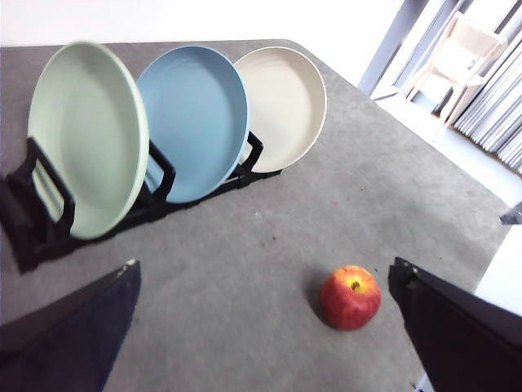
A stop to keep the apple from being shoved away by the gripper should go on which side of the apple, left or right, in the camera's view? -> right
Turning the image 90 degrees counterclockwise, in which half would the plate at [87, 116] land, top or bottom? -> bottom
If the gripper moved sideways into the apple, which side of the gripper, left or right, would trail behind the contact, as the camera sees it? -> left
